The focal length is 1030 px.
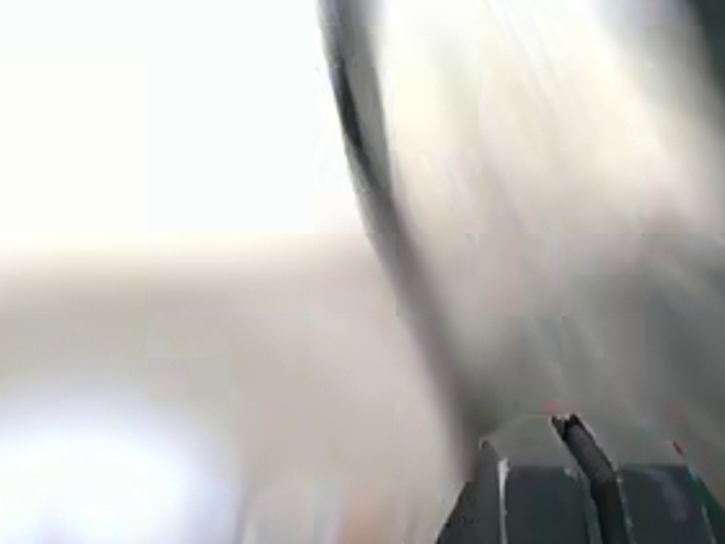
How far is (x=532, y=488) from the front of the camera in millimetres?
74

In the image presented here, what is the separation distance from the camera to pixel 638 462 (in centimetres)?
7.6

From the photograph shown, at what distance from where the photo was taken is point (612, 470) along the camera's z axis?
76 mm

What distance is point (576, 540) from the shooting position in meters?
0.069

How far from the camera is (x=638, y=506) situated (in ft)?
0.233

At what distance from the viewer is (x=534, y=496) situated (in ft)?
0.240
